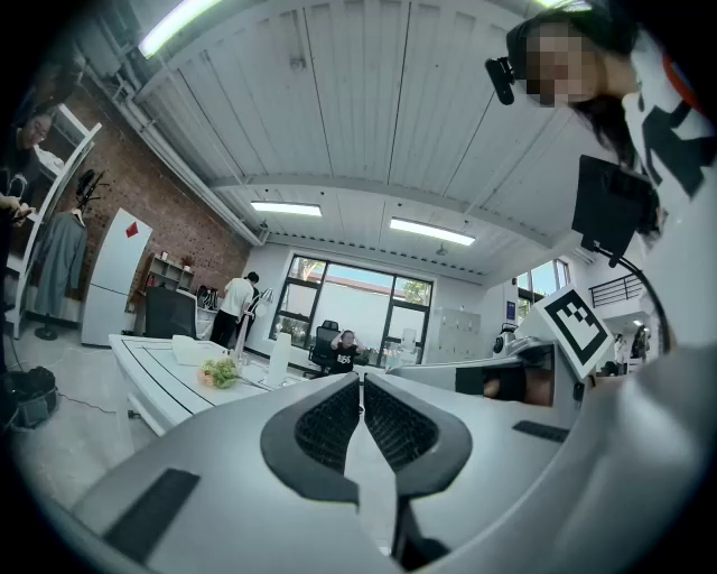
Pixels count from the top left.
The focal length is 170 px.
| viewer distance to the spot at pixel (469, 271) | 141 in. |
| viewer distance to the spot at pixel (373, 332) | 142 in. |
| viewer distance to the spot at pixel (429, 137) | 47 in. |
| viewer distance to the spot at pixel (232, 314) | 94 in. |
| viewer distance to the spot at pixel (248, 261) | 148 in. |
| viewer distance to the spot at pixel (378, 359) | 137 in. |
